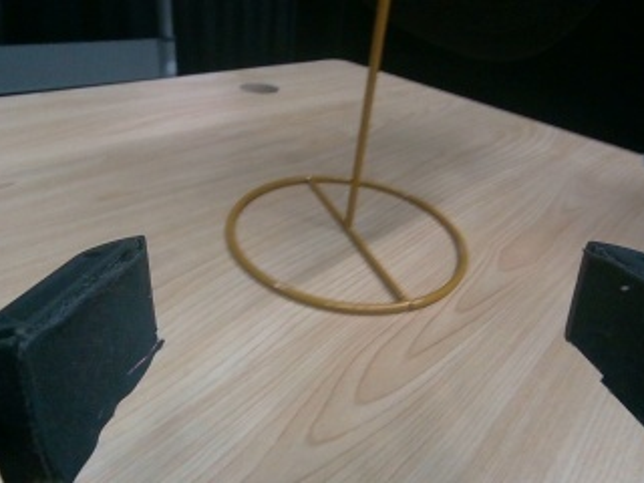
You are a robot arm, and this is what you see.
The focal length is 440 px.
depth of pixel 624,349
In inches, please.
~3.0 inches
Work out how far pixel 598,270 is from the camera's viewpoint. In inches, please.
~3.2 inches
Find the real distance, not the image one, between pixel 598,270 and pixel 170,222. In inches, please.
~10.0 inches
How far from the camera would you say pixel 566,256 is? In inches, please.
~12.0 inches
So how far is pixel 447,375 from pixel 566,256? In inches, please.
~6.3 inches
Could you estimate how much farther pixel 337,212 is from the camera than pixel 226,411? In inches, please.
~5.4 inches
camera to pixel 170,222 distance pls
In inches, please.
~11.2 inches
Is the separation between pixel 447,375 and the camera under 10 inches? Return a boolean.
True
